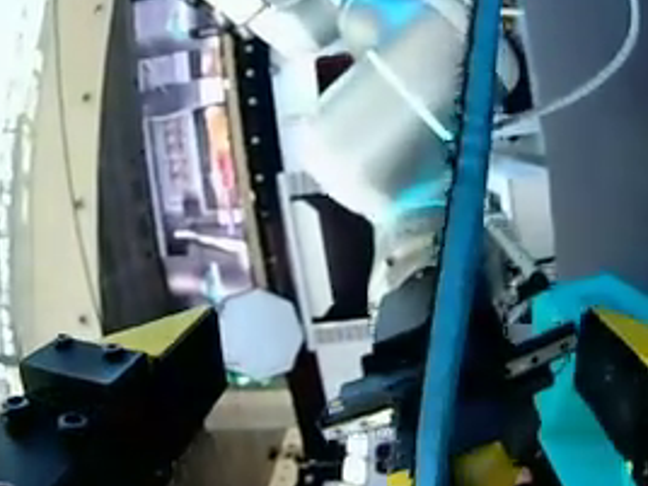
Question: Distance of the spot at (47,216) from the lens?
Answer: 523.0cm

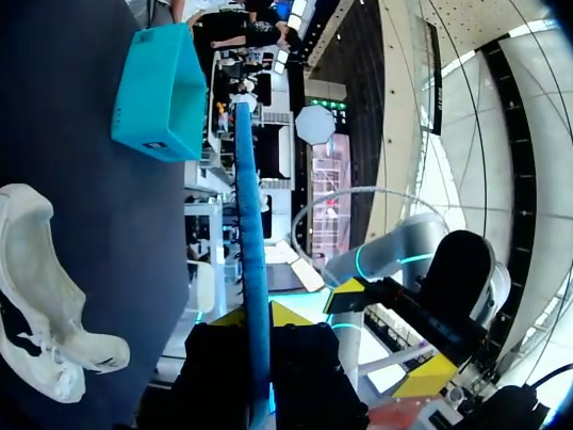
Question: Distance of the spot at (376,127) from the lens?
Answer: 568.0cm

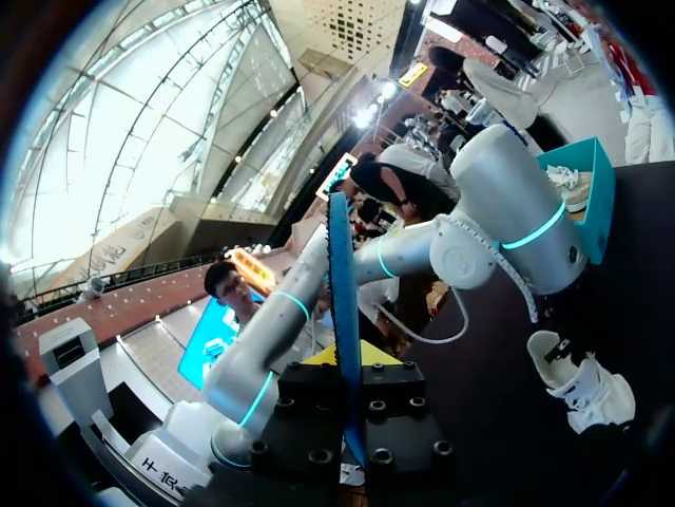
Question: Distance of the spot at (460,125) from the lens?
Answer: 405.7cm

